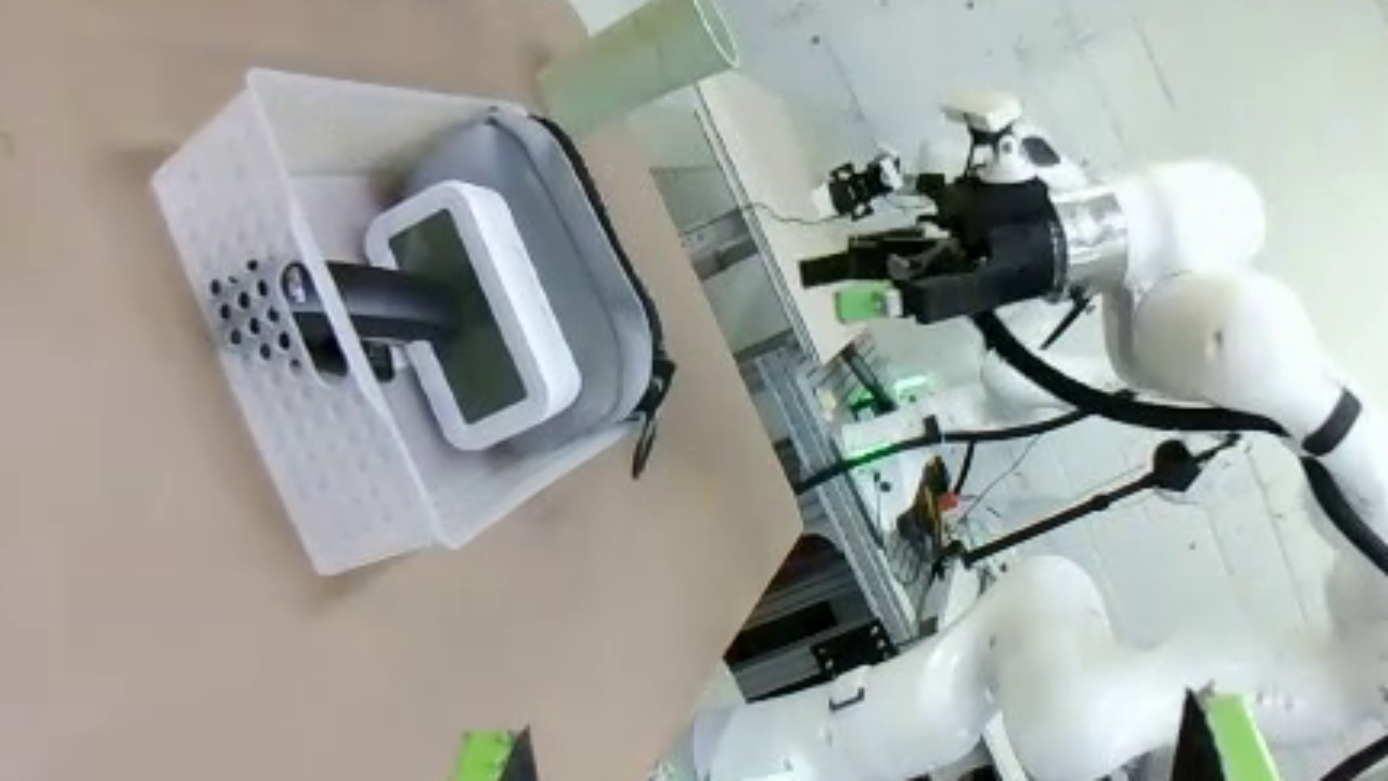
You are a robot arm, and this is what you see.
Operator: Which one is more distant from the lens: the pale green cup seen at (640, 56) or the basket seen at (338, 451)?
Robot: The pale green cup
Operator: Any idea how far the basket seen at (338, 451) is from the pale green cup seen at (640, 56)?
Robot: About 569 millimeters
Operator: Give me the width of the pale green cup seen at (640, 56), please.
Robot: About 74 millimeters
